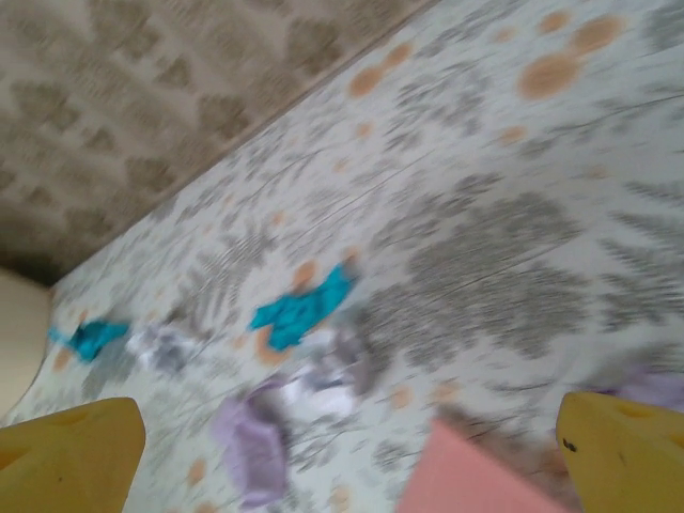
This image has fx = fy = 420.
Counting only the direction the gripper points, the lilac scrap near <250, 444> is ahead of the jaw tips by 0.13 metres.
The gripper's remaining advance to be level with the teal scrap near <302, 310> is 0.19 metres.
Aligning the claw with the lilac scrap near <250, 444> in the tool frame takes 0.06 metres left and 0.16 metres down.
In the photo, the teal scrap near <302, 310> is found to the left of the gripper.
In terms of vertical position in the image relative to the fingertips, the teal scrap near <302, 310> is further up.
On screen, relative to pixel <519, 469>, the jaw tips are higher.
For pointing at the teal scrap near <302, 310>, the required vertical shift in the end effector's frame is down.
